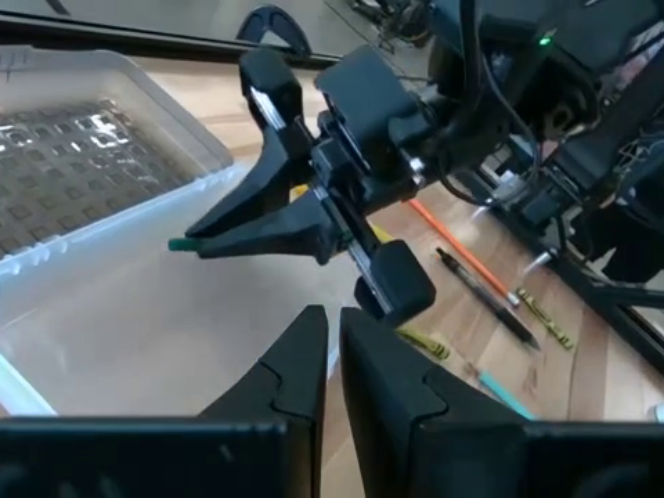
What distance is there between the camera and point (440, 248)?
49.9 centimetres

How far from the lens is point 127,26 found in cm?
40.1

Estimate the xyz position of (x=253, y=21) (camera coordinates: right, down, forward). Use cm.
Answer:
(-10.9, -31.5, 61.3)

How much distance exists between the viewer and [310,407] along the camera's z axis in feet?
0.203

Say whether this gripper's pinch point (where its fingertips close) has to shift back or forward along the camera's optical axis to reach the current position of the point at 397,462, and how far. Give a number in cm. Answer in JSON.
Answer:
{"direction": "back", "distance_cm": 3.8}

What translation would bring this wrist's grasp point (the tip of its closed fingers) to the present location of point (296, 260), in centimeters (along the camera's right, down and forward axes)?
(-2.9, -1.1, 22.9)

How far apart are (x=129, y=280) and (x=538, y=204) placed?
58.7 centimetres

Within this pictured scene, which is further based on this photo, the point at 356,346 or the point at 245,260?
the point at 245,260

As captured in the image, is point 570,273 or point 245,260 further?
point 570,273

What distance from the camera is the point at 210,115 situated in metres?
0.413

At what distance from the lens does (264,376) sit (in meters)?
0.069

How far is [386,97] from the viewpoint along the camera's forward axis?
0.215m

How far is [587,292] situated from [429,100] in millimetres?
497

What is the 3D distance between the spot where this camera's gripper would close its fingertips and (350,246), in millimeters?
142

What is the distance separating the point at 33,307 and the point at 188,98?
27.0cm

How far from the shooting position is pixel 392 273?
0.233 m

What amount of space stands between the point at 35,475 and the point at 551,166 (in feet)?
2.304

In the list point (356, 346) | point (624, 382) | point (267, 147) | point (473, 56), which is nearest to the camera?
point (356, 346)

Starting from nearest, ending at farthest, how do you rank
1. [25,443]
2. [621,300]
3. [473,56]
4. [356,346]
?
[25,443] → [356,346] → [473,56] → [621,300]

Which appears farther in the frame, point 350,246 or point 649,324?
point 649,324

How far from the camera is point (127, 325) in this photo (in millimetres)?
223

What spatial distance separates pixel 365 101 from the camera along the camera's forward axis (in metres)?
0.216

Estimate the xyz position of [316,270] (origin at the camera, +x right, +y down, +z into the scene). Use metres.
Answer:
(-0.013, 0.016, 0.344)

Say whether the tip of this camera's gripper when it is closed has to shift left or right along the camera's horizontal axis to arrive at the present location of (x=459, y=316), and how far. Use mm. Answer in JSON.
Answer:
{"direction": "right", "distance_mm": 118}

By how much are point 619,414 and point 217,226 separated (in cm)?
45.3

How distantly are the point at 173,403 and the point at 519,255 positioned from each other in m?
0.532

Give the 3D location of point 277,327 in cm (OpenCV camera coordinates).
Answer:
(-3.5, 5.0, 28.4)
